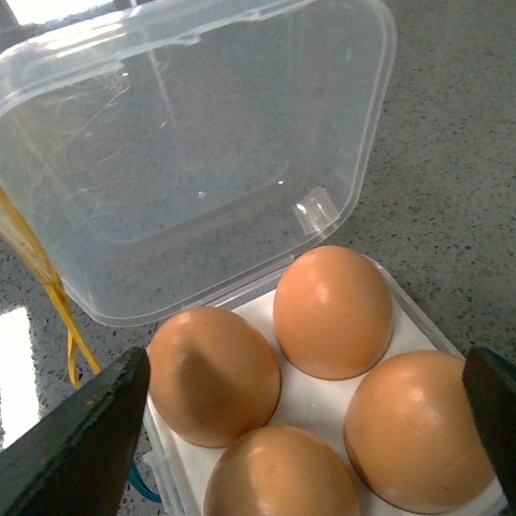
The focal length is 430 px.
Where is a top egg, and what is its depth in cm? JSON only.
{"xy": [333, 303], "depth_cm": 13.0}
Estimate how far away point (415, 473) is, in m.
0.10
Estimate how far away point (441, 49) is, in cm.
32.6
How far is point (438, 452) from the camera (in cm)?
10.2
